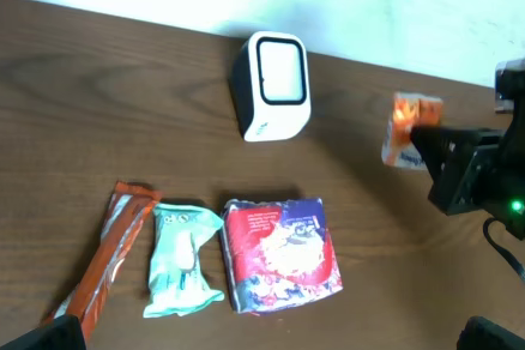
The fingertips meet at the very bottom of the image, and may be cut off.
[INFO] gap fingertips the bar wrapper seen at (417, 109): 36 centimetres
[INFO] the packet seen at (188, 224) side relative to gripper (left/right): left
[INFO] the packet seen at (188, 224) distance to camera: 42 centimetres
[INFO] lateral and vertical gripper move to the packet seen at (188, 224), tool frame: left by 9 centimetres; down by 14 centimetres
